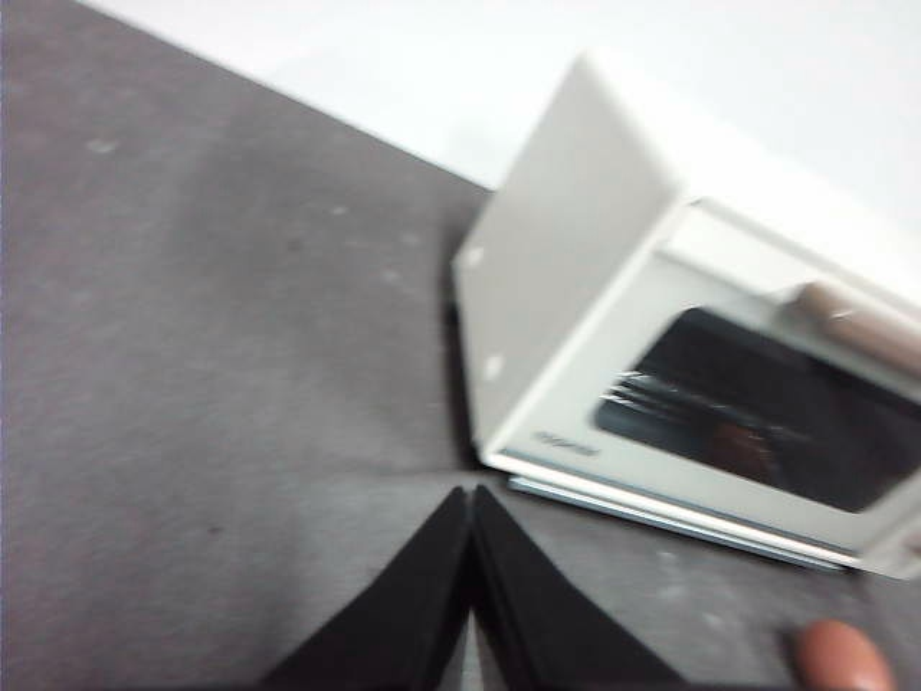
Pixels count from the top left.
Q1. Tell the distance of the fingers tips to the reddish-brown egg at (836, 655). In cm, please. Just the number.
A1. 37.2

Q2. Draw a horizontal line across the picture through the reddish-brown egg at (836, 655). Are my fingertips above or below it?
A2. above

